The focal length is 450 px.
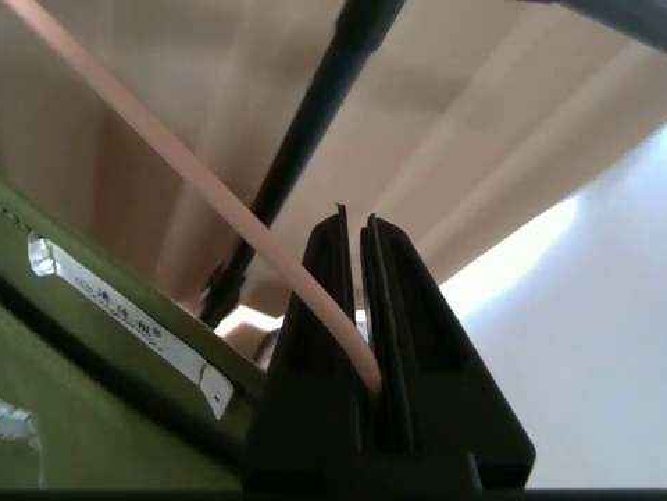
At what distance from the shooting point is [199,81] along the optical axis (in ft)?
1.637

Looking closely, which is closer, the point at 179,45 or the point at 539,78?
the point at 179,45

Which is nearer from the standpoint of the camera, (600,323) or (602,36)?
(602,36)

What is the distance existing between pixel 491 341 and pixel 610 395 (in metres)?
0.256

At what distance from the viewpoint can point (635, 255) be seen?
0.785 m

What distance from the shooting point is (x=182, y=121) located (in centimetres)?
55.0

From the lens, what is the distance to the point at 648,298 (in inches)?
30.31

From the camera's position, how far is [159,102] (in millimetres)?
510

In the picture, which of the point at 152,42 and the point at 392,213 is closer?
the point at 152,42

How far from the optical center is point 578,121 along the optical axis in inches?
28.56

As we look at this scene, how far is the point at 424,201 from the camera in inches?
33.90

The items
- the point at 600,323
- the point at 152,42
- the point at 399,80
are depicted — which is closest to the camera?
the point at 152,42

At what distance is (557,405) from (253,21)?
873 mm

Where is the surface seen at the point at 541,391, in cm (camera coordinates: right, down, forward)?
(42.4, 28.8, 92.5)

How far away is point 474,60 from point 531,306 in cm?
54.8

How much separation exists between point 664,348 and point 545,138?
0.400m

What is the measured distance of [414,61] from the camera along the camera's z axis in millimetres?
577

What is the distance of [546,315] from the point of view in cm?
91.6

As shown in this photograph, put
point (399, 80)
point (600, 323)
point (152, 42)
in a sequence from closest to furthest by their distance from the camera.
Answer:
point (152, 42) < point (399, 80) < point (600, 323)

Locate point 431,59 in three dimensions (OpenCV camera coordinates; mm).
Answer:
(126, -246, 581)

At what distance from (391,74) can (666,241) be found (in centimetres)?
54.5

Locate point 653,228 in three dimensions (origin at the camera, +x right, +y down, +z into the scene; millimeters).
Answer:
(538, -36, 763)

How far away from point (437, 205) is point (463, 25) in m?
0.383
